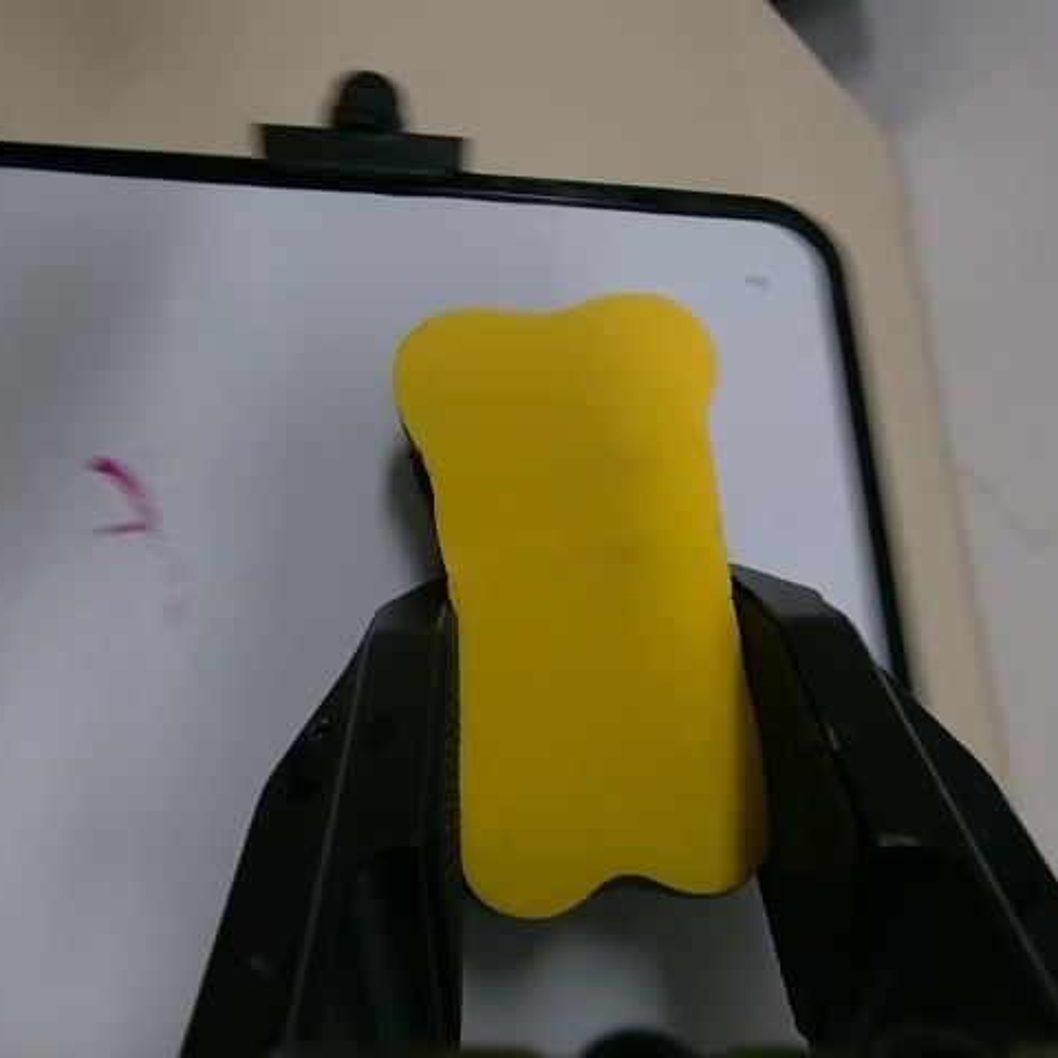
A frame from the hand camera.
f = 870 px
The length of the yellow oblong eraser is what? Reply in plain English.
My estimate is 62 mm.
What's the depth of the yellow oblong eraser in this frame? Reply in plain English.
Maybe 97 mm.
